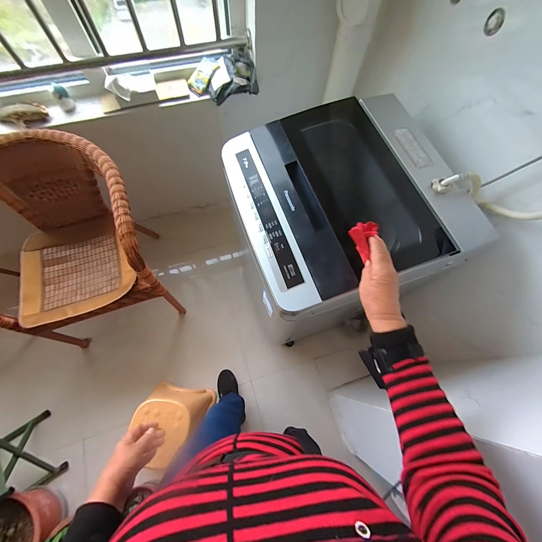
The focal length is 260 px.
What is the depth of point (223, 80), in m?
0.979
